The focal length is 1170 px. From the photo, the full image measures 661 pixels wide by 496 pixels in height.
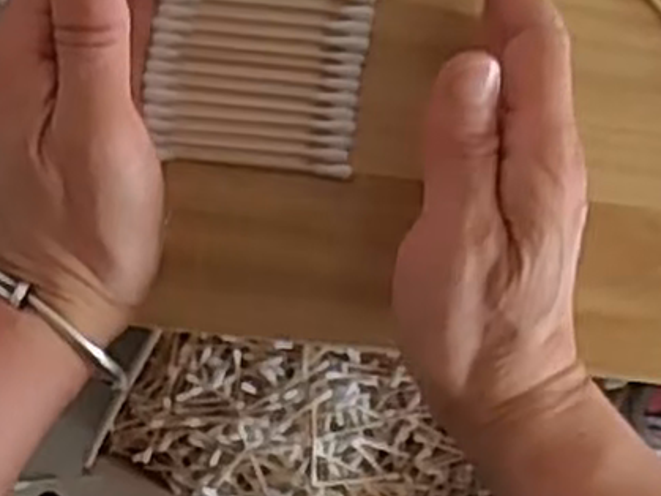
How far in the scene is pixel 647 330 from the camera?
417 mm

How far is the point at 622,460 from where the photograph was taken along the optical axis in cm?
33.1

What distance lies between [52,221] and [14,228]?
1.4 cm

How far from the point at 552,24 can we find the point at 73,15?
136 mm

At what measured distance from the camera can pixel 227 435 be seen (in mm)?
842

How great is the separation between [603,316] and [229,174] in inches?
5.49

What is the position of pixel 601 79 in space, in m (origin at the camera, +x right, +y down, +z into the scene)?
(0.092, -0.057, 0.412)

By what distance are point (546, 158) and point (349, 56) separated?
99mm

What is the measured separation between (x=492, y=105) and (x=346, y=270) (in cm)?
9.0

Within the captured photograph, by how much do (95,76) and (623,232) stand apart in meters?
0.196

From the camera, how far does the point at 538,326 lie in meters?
0.334

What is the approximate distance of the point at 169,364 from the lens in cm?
85.3

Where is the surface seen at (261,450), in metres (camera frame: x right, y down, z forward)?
(-0.051, 0.147, 0.844)

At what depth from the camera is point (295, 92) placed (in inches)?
15.86

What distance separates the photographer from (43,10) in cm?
32.9

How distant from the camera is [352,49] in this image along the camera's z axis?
40.5cm

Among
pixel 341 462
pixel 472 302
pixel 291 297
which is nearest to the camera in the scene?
pixel 472 302

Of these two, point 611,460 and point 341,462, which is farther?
point 341,462

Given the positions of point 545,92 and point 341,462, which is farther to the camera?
point 341,462

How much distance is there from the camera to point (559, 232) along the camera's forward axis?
0.330 meters

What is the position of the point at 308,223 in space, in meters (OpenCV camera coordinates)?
(-0.008, -0.008, 0.400)

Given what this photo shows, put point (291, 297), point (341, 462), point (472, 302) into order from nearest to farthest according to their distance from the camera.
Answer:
point (472, 302) → point (291, 297) → point (341, 462)
